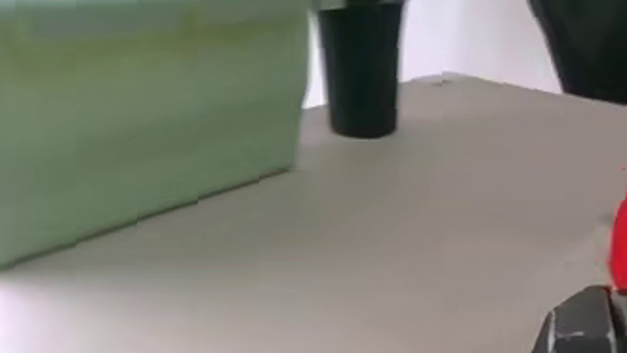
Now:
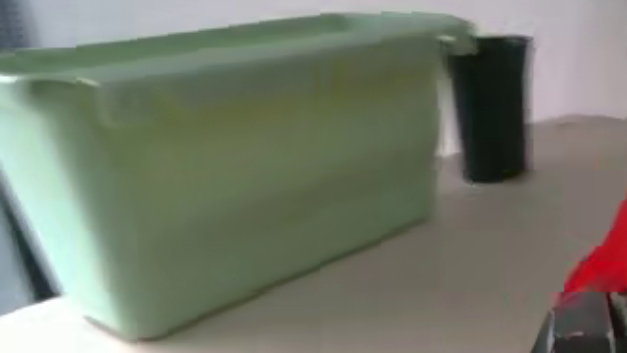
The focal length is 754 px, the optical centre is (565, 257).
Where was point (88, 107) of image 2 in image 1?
out of view
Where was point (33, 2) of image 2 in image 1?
out of view
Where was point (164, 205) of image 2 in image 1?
[12, 137]
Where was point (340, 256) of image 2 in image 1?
[199, 200]
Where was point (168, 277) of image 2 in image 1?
[14, 210]
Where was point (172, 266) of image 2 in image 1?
[19, 199]
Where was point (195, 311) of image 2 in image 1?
[42, 246]
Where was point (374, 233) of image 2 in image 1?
[236, 179]
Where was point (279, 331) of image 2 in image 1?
[131, 270]
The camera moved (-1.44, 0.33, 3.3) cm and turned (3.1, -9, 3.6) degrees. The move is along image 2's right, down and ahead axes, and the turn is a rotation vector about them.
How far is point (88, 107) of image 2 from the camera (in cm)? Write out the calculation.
Same point in image 1: out of view, so can't triangulate
Estimated depth: about 31.2 cm
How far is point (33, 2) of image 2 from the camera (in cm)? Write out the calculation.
Same point in image 1: out of view, so can't triangulate
Estimated depth: about 64.2 cm
